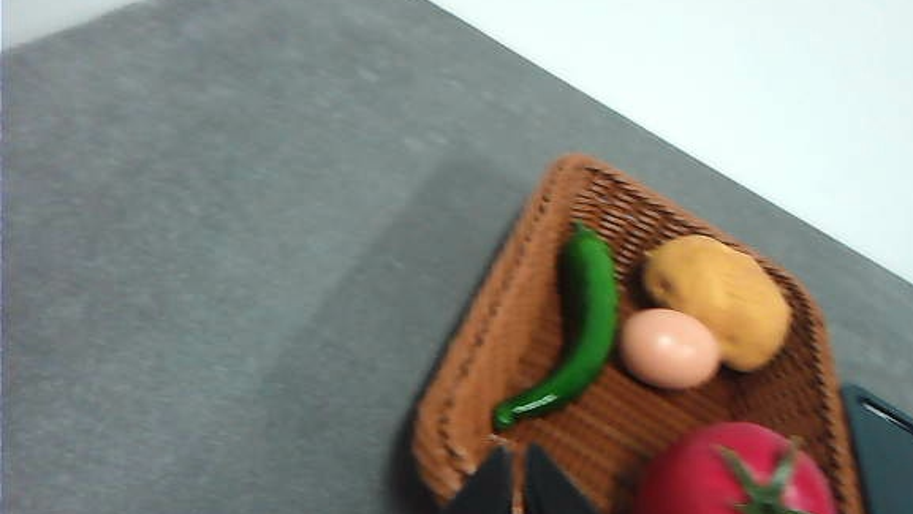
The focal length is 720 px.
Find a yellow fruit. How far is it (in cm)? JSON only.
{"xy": [698, 277], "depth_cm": 41.3}
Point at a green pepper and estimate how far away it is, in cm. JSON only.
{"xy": [589, 271], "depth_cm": 40.4}
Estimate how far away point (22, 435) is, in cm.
24.0
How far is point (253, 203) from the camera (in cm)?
37.5
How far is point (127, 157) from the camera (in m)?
0.356
